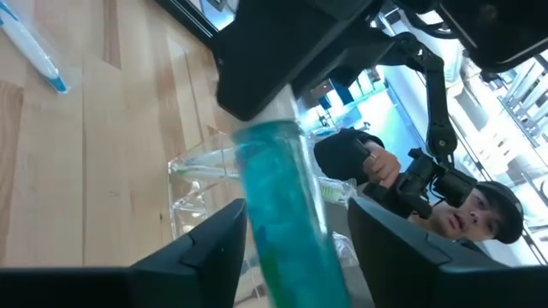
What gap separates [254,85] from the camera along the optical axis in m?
0.080

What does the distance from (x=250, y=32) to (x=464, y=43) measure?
0.106 meters

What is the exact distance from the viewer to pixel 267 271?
7.7cm

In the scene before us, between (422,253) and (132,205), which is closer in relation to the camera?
(422,253)

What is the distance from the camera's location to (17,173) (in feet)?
0.614

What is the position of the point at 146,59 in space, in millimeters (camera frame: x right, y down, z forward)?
(-176, -133, 377)

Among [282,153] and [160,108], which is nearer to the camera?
[282,153]

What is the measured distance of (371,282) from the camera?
3.45 inches

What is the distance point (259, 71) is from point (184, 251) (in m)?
0.051

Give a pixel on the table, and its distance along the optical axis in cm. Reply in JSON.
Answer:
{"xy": [111, 171], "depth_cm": 25.3}

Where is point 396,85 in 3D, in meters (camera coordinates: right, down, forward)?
(1.779, -1.058, 4.082)

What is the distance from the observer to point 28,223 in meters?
0.180

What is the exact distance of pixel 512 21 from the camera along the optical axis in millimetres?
107

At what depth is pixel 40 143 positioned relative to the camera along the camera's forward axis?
0.209 metres

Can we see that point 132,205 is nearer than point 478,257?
No

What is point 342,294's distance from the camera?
2.90 inches

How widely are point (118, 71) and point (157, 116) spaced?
0.213 ft

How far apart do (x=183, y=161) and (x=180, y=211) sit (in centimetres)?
6.6
